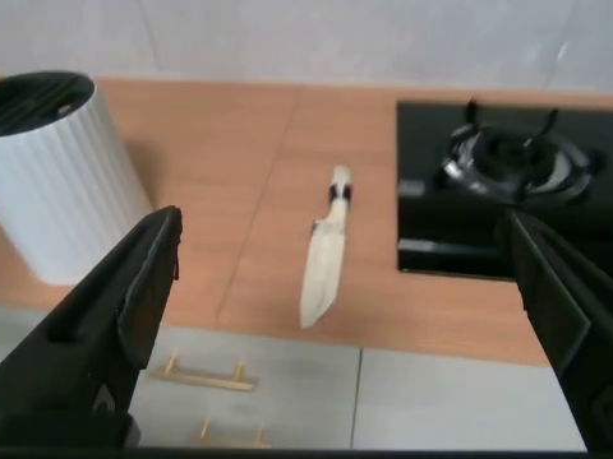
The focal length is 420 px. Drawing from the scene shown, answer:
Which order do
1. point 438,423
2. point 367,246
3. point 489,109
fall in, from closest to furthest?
point 438,423 → point 367,246 → point 489,109

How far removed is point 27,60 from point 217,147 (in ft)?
2.032

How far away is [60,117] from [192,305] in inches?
9.39

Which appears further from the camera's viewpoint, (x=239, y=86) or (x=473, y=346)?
(x=239, y=86)

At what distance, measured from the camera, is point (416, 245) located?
53.9 centimetres

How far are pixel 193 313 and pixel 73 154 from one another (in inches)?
8.25

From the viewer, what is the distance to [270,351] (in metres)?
0.451

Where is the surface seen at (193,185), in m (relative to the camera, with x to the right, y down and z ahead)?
(-0.172, -0.067, 0.638)

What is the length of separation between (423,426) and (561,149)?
19.90 inches

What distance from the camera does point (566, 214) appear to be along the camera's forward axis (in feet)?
1.873

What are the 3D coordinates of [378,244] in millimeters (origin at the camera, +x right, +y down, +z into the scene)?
(94, 19, 545)

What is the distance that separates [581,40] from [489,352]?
68.2cm

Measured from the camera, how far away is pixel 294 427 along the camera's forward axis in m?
0.402

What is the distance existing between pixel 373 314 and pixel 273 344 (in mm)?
117

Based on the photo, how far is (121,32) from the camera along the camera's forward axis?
0.888 metres

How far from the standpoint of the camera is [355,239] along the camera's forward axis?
0.553 metres

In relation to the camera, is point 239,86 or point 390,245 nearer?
point 390,245

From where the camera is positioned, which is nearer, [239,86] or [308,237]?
[308,237]

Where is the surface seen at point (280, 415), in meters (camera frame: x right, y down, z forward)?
(-0.026, 0.183, 0.410)

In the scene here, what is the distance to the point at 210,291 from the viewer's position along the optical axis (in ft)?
1.649

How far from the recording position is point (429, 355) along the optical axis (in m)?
0.442

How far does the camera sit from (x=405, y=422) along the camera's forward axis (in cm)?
39.7

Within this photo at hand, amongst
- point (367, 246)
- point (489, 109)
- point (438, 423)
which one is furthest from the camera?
point (489, 109)
